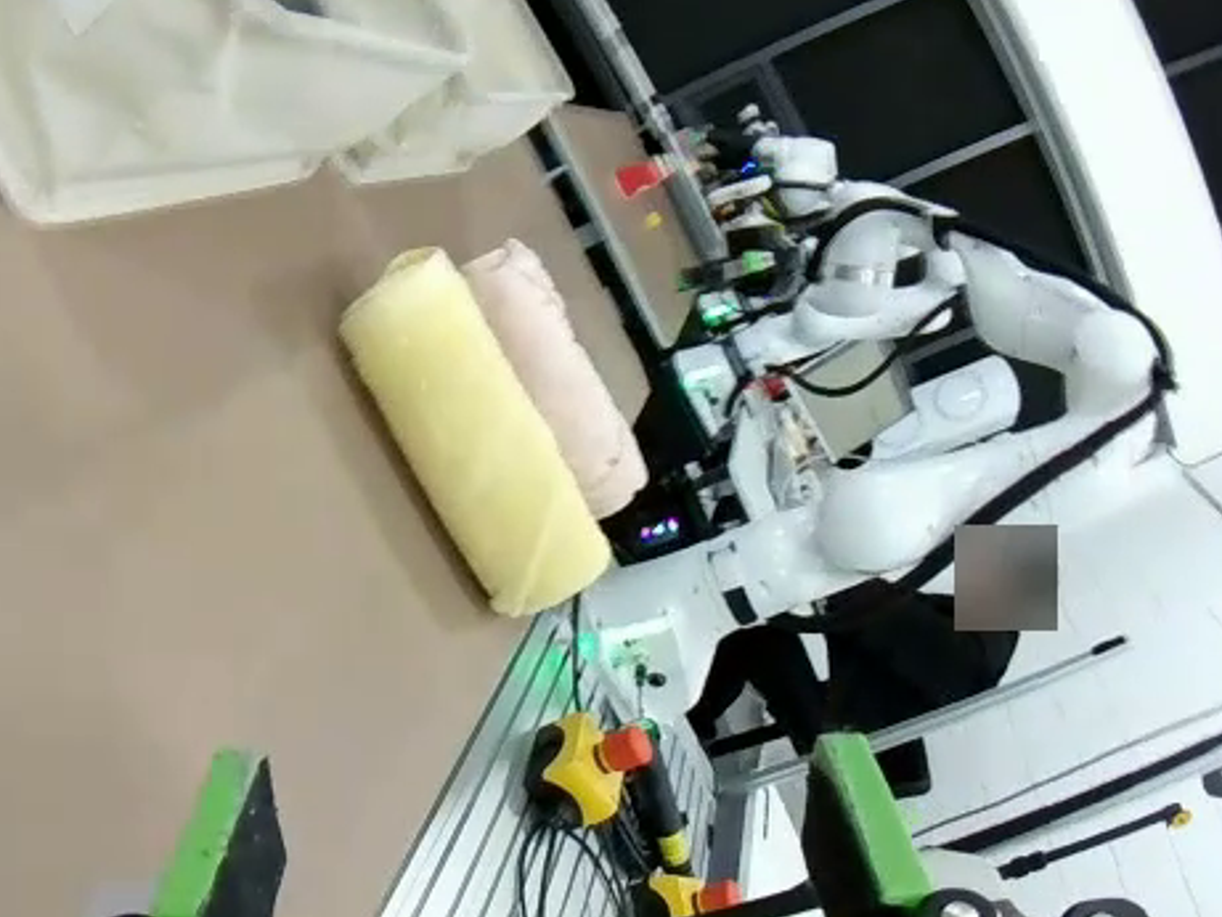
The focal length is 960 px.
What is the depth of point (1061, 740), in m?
3.010
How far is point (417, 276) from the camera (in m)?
0.522
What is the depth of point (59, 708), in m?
0.282
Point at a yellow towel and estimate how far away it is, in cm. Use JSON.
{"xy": [470, 420], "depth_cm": 52.9}
